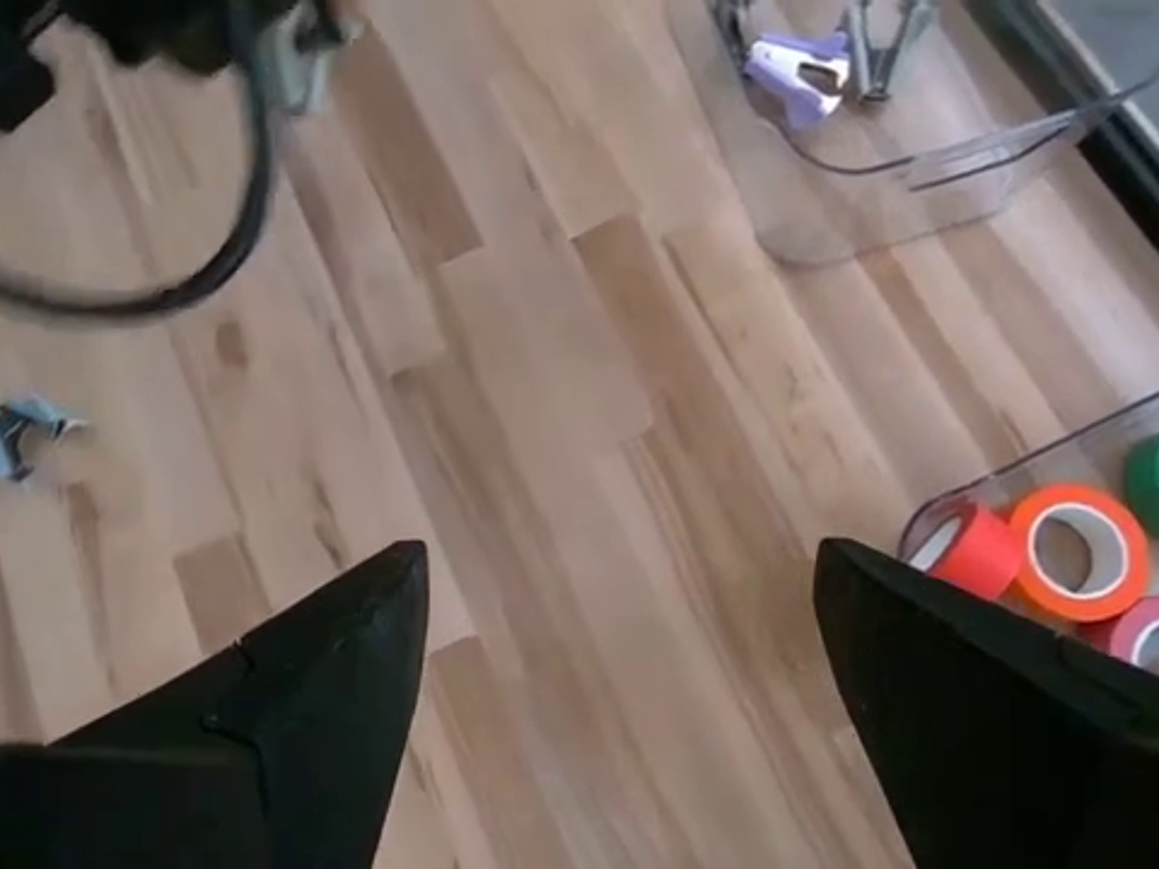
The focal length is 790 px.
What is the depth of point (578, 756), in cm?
36.7
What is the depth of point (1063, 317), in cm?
40.6
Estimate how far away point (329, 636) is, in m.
0.075
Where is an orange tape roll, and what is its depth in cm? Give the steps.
Pixel: (1073, 505)
Edges: (1079, 486), (1079, 621)
Size in the image = 621 - 486 = 135 px
True size ≈ 6.1 cm
Distance from the camera = focal length * true size / size in the image = 790 * 6.1 / 135 = 35.7 cm
